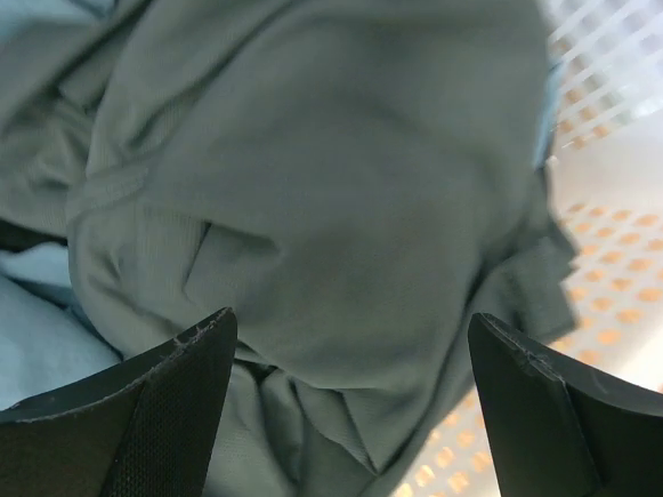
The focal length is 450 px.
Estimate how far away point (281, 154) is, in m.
0.15
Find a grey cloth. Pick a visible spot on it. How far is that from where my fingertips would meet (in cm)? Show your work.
Where the fingertips would meet: at (356, 321), depth ≈ 14.9 cm
Grey cloth: at (305, 161), depth ≈ 14.7 cm
Ahead = object depth - fingertip depth = 14.7 - 14.9 = -0.2 cm
Right of the fingertips ≈ -1.7 cm
Down from the fingertips ≈ -5.3 cm
Straight-line distance = √(ahead² + right² + down²) = √((-0.2)² + (-1.7)² + (-5.3)²) = 5.6 cm
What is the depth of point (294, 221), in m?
0.15
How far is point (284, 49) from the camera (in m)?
0.14
